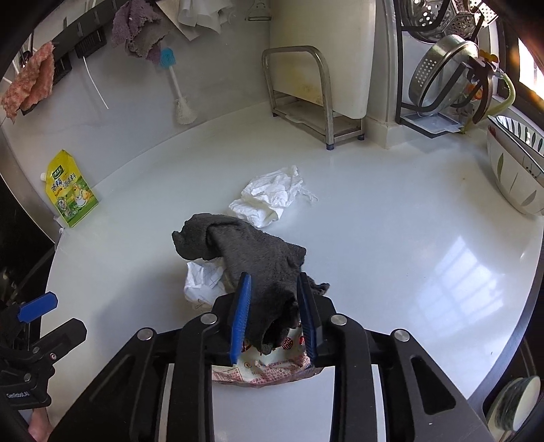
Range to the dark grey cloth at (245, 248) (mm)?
137

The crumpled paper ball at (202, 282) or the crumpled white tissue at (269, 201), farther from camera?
crumpled white tissue

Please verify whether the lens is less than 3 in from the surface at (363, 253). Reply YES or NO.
NO

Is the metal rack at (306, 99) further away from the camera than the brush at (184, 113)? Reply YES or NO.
NO

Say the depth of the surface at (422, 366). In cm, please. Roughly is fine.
5

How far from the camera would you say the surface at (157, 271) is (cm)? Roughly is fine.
22

